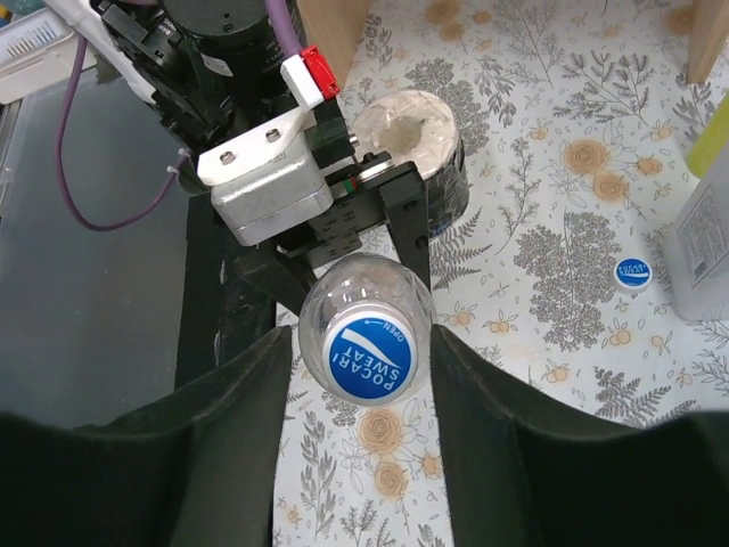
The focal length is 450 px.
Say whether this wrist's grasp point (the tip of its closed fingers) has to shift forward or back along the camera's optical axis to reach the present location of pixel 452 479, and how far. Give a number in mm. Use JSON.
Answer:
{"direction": "back", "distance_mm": 39}

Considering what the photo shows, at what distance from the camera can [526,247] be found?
419 mm

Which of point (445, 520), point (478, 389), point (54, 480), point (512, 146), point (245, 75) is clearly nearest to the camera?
point (54, 480)

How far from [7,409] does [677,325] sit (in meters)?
0.757

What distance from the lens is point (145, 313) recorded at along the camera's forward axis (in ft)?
1.794

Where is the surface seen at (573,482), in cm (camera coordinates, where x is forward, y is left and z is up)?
(5.1, -2.4, -2.4)

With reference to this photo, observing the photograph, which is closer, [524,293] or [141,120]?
[524,293]

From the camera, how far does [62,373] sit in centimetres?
56.2

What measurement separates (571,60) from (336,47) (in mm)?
270

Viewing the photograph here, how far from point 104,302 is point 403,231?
19.66 inches

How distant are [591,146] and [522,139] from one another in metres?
0.066

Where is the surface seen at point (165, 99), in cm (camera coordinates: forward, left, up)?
(43.4, 19.5, 17.5)

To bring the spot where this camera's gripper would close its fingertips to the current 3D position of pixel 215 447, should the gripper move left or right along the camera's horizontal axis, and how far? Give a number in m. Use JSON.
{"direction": "left", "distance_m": 0.023}

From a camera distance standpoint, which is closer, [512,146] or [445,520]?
[445,520]

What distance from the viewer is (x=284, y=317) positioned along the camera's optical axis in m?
0.479

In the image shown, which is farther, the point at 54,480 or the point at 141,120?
the point at 141,120

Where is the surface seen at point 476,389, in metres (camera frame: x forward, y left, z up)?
(0.091, -0.023, -0.023)

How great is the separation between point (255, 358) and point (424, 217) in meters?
0.145

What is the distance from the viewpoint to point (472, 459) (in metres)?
0.091

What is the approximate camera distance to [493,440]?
0.075 metres

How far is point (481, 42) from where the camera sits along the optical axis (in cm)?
52.2

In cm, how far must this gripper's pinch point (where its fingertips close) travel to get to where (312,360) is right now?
3.5

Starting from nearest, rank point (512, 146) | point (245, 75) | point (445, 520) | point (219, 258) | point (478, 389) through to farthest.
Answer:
point (478, 389), point (245, 75), point (445, 520), point (512, 146), point (219, 258)

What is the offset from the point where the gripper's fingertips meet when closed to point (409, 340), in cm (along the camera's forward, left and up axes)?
(-1.7, -1.5, 0.1)

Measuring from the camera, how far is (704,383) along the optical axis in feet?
1.110

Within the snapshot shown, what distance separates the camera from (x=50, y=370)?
1.872 ft

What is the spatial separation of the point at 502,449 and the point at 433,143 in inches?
13.03
